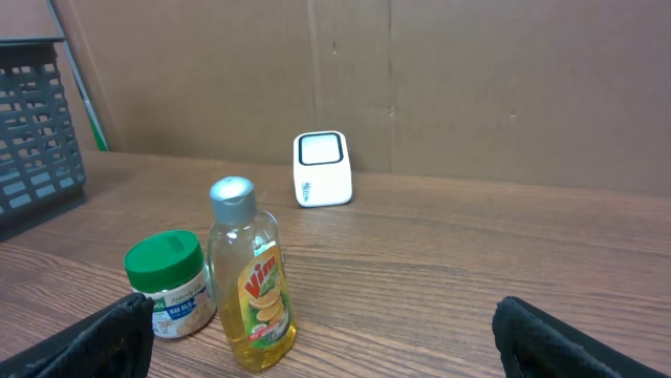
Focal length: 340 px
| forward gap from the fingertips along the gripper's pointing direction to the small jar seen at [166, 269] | 16.3 cm |
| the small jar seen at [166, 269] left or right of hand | Left |
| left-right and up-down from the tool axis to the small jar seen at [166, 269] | 14.4 cm to the left, 11.4 cm down |
